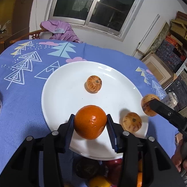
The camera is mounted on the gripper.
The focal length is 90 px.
the blue tablecloth seen at (20, 115) ↔ the white plate seen at (66, 92) distance: 5 inches
point-to-point distance the orange mandarin seen at (90, 121)–the fruit seen at (148, 105): 4 inches
the point at (145, 113) vs the orange mandarin seen at (90, 121) nearer: the orange mandarin seen at (90, 121)
direct distance the point at (145, 113)–the point at (92, 56): 11 inches
estimated depth of the point at (86, 143): 5 inches
distance camera to the fruit seen at (148, 105): 5 inches
the blue tablecloth seen at (20, 115) depth value: 5 inches
depth reading for the white plate seen at (66, 92): 8 inches
